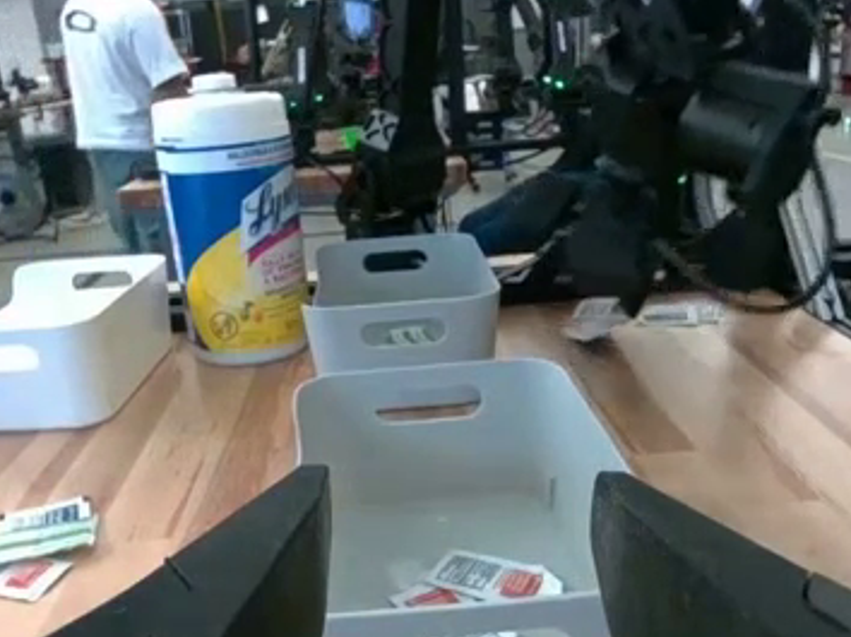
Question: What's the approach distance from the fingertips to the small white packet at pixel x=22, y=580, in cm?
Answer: 26.0 cm

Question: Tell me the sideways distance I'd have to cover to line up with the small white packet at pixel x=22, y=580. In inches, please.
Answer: Left by 8.6 in

